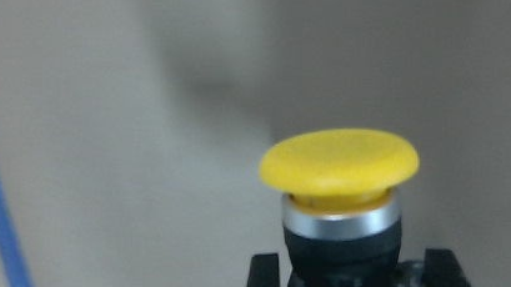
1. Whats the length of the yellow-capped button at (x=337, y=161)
The maximum extent of the yellow-capped button at (x=337, y=161) is roughly 40 millimeters.
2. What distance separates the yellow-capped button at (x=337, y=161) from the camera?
The picture puts the yellow-capped button at (x=337, y=161) at a depth of 144 millimeters.
